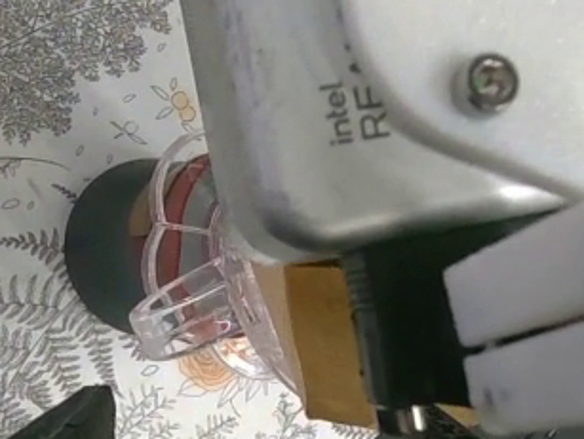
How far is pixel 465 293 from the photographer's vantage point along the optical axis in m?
0.061

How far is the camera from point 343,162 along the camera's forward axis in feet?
0.218

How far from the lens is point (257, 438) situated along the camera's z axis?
40.9 cm

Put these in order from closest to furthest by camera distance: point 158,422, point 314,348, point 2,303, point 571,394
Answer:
1. point 571,394
2. point 314,348
3. point 2,303
4. point 158,422

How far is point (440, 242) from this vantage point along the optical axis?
0.068m

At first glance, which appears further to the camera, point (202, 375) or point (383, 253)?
point (202, 375)

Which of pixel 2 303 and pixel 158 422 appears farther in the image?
pixel 158 422

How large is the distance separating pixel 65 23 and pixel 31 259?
0.385ft

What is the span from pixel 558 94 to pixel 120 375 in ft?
1.107

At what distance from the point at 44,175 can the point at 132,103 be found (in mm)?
60

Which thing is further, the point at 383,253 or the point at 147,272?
the point at 147,272

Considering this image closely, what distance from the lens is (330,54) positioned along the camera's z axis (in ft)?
0.220

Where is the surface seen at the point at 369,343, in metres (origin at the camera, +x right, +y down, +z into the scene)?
(0.007, 0.012, 0.071)

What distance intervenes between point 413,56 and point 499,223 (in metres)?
0.017

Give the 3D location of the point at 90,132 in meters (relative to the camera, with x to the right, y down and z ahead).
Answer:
(-0.101, -0.043, 0.374)

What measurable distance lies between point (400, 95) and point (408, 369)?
0.96 inches

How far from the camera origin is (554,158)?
6.7 cm

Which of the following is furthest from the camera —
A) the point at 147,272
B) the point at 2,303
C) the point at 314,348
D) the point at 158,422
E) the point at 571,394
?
the point at 158,422

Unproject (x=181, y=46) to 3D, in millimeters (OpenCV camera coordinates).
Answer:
(-59, -90, 402)

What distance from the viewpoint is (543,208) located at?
68mm

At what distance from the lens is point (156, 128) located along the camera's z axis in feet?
1.286

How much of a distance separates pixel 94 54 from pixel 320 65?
1.097ft

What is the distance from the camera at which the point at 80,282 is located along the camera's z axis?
355 millimetres
